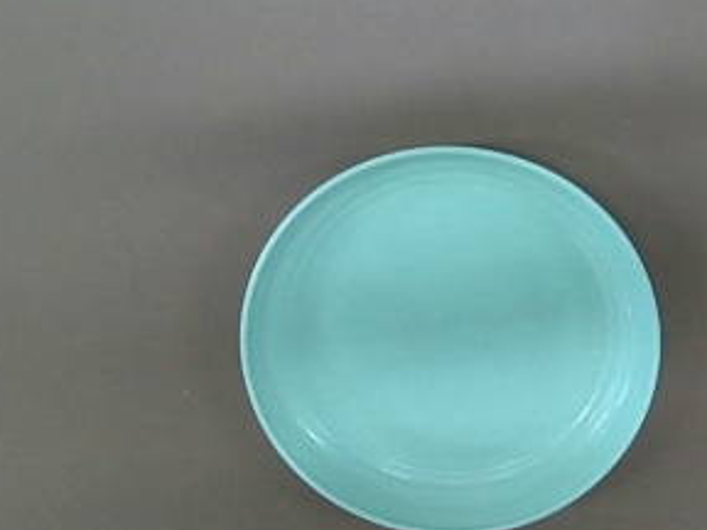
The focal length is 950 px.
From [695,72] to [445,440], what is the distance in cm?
22.0

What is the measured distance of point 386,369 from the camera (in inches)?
18.88

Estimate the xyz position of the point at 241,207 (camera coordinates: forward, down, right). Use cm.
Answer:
(46.9, -2.8, -5.2)

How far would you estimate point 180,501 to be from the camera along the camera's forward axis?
1.718ft

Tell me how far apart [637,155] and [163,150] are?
0.23 metres

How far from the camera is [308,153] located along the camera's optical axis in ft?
1.50

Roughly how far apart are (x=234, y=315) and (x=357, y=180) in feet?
0.33

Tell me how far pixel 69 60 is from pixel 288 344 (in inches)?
6.64

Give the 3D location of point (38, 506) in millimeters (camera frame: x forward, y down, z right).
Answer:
(535, 127, -164)

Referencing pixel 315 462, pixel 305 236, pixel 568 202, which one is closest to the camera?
pixel 568 202

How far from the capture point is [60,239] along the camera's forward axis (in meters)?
0.49

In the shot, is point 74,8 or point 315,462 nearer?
point 74,8

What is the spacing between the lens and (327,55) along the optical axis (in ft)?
1.45

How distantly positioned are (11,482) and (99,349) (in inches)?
3.65

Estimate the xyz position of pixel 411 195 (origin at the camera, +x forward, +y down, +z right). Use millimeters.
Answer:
(448, -33, 28)

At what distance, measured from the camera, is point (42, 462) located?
52.7cm

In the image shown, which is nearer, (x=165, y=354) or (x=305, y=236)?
(x=305, y=236)

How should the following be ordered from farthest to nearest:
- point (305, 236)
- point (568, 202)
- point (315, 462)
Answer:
point (315, 462) > point (305, 236) > point (568, 202)

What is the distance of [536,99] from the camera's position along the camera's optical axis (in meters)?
0.43

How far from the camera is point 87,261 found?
488mm

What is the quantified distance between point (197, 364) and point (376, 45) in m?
0.18

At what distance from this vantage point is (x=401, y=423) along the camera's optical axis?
0.49 m

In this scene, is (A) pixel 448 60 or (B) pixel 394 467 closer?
(A) pixel 448 60
